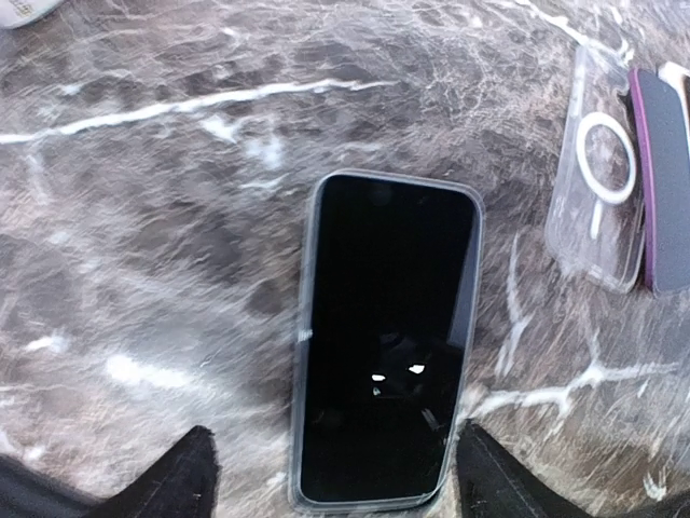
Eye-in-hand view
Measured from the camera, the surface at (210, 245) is 6.2 inches away.
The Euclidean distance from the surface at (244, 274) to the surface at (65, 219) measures 3.9 inches.
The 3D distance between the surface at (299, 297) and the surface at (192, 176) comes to 2.9 inches.
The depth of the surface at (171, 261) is 6.1 inches.
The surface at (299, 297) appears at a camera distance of 6.3 inches.
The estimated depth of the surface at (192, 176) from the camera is 6.2 inches.
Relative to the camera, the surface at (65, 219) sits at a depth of 5.9 inches.
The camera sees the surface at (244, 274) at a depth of 6.2 inches.
